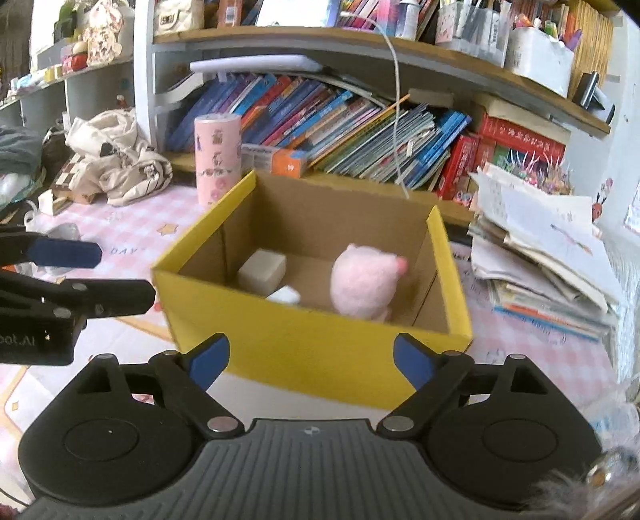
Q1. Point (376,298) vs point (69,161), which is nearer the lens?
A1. point (376,298)

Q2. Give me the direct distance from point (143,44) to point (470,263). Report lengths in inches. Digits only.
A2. 29.8

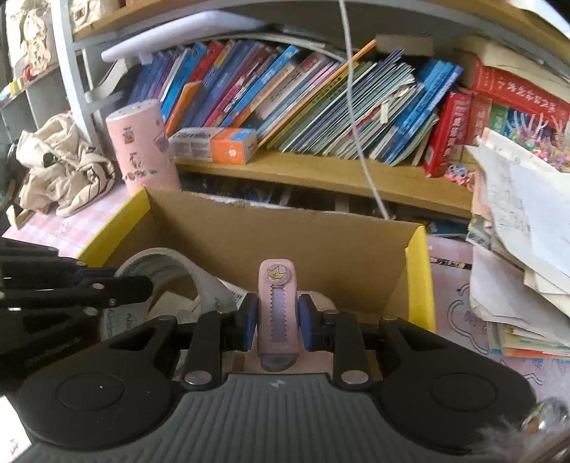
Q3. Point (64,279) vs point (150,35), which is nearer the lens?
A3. point (64,279)

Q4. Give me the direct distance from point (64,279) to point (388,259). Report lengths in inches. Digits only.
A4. 8.8

